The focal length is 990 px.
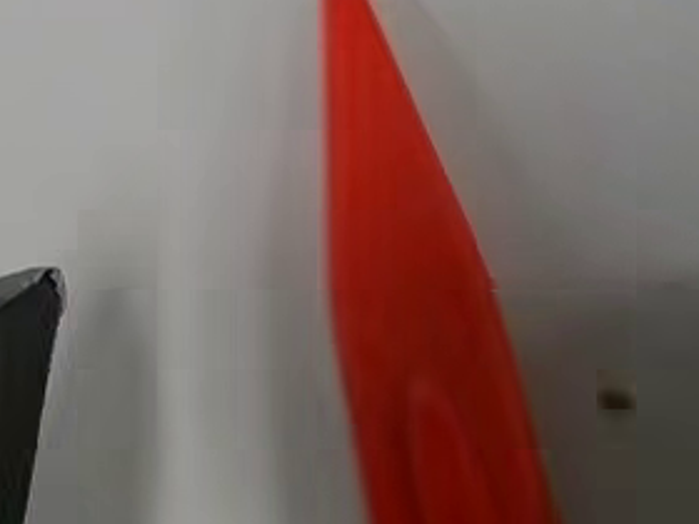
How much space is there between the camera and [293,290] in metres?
0.113

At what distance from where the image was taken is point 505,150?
114mm

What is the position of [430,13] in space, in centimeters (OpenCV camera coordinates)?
(1.0, -3.1, 12.5)

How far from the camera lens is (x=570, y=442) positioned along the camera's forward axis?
9.9 centimetres

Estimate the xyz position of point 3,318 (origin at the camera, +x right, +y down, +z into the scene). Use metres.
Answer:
(-0.030, 0.005, 0.083)

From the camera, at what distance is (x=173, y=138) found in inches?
4.88

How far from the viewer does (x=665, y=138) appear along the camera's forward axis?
0.111 metres

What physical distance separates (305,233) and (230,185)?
12mm

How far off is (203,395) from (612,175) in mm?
51

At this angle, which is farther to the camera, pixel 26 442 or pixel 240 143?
pixel 240 143

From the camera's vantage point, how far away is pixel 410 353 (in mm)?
102

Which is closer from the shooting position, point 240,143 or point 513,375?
point 513,375

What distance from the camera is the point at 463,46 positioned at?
0.121m

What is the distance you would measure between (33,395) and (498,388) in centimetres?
4.5

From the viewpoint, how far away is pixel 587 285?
106 millimetres

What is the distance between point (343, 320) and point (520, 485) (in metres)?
0.027

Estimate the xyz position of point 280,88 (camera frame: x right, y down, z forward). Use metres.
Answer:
(-0.009, -0.022, 0.124)

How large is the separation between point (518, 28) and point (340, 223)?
1.31 inches

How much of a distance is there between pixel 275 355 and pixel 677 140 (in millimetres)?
51

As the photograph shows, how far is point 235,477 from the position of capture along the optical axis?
10.5cm

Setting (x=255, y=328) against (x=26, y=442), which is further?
(x=255, y=328)
